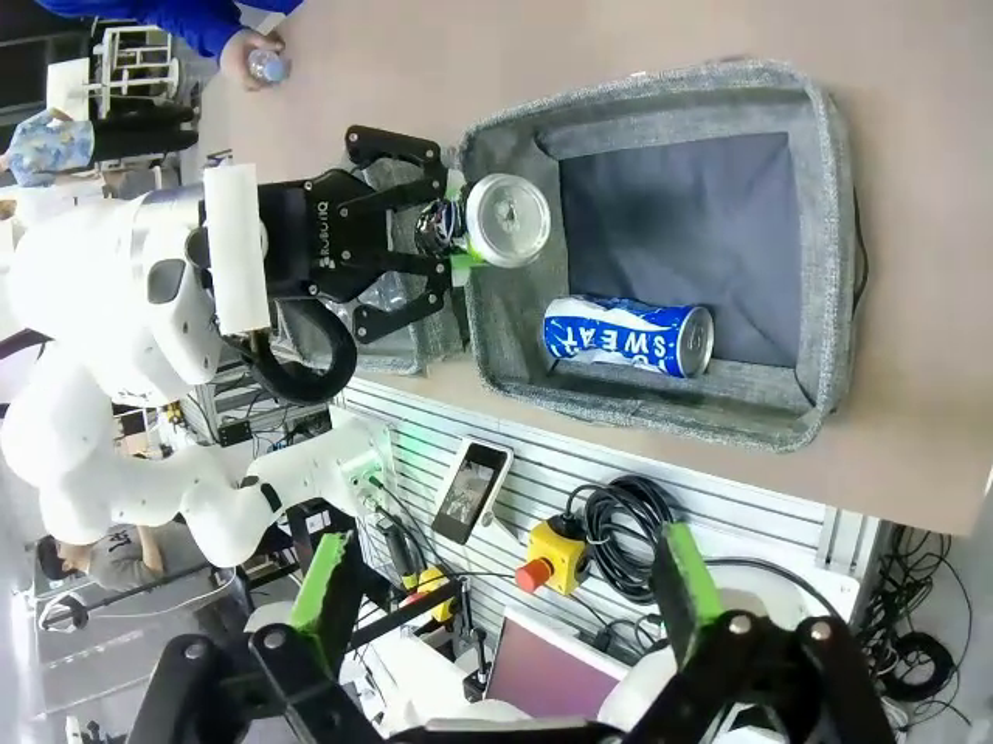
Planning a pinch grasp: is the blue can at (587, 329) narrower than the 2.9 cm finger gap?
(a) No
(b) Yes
(a)
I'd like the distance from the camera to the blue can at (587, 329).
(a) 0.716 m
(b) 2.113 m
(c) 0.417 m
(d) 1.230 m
(c)
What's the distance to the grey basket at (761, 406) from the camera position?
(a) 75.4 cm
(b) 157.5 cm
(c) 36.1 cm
(c)
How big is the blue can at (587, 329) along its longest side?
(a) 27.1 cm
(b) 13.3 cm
(b)
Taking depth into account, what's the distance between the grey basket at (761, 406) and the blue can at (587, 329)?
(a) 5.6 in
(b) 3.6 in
(a)
